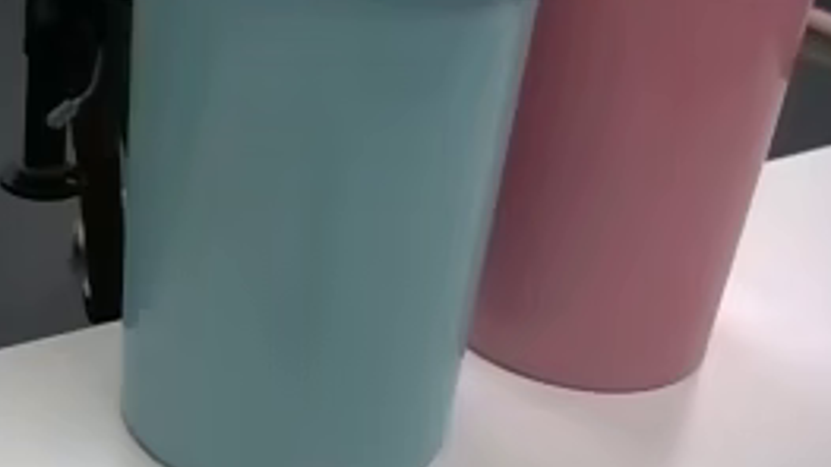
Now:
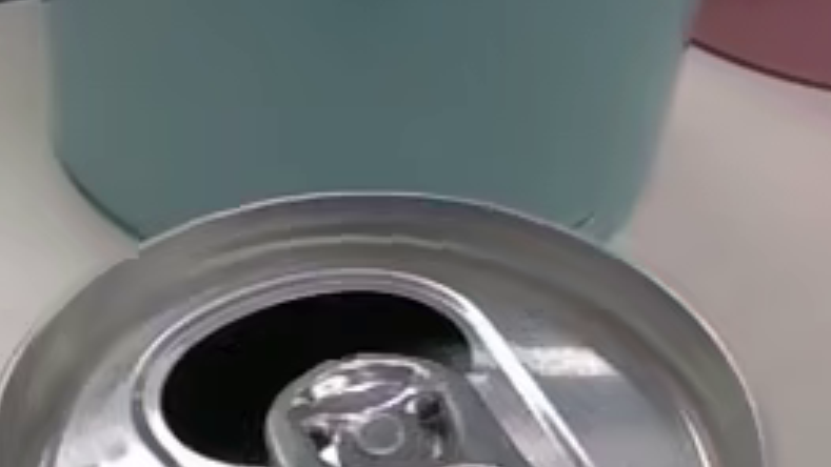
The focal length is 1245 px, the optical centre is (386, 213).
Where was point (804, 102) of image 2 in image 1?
[534, 388]
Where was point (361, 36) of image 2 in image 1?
[289, 374]
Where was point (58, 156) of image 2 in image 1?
[123, 421]
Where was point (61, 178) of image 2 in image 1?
[126, 433]
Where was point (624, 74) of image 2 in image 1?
[414, 386]
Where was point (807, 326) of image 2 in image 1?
out of view
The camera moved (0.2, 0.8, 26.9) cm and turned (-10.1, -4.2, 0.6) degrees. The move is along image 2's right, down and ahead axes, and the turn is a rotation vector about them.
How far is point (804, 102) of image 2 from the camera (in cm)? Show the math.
Same point in image 1: (534, 388)
Lens distortion: small
Without the rotation = (534, 388) rotated by (10.1, 4.2, -0.6) degrees = (627, 166)
Disparity in x = 627 - 804 = -177 px
Pixels from centre = 627 - 386 = 241 px
Depth = (focal length · move right - pixels from centre · move ahead) / disparity = (1245 · 0.2 - 241 · 26.9) / (-177) = (249 - 6482.9) / (-177) = -6233.9 / (-177) = 35.2 cm
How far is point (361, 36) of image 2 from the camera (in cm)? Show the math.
Same point in image 1: (289, 374)
Lens distortion: small
Without the rotation = (289, 374) rotated by (10.1, 4.2, -0.6) degrees = (382, 154)
Disparity in y = 154 - 36 = 118 px
Pixels from centre = 154 - 213 = -59 px
Depth = (focal length · move down - pixels from centre · move ahead) / disparity = (1245 · 0.8 - (-59) · 26.9) / 118 = (996 - (-1587.1)) / 118 = 2583.1 / 118 = 21.9 cm
